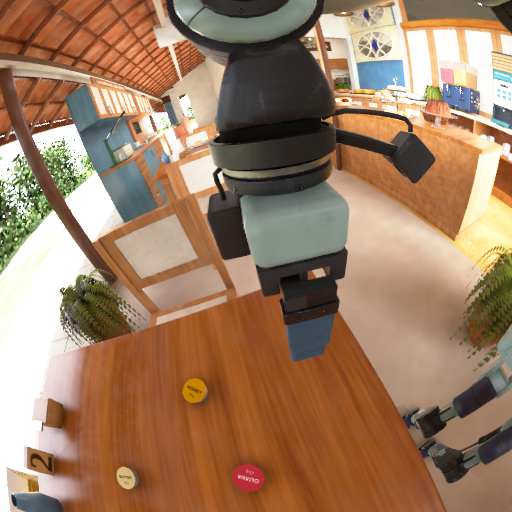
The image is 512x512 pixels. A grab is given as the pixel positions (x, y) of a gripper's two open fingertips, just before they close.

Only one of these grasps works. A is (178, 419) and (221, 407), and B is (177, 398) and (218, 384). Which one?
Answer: B

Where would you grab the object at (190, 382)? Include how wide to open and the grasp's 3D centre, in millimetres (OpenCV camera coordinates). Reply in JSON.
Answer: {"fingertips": [[189, 407], [205, 376]], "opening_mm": 66, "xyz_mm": [-101, 235, 319]}

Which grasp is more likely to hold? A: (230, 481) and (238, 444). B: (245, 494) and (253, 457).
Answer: B

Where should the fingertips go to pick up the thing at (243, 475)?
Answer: [[238, 460], [263, 493]]

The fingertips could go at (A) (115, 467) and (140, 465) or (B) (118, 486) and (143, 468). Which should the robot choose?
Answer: B

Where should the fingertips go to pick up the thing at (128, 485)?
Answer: [[127, 462], [134, 493]]

